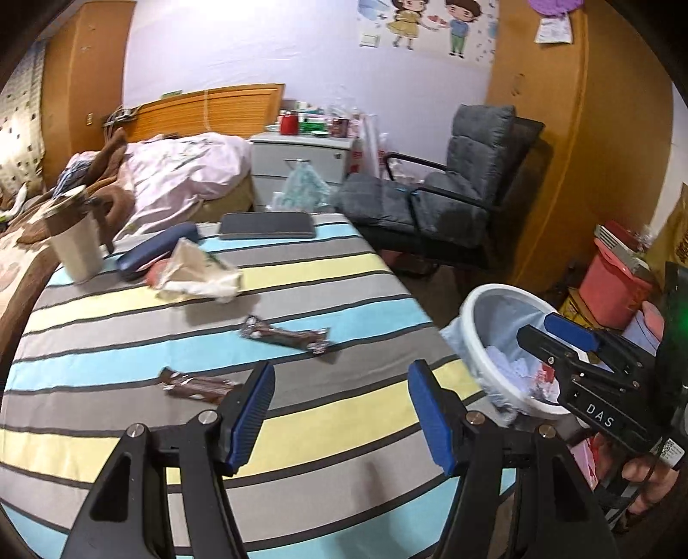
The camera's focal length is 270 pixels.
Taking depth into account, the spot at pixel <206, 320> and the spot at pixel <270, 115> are 1263 millimetres apart.
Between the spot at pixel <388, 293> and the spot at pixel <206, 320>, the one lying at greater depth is the spot at pixel <388, 293>.
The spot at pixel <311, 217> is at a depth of 449 millimetres.
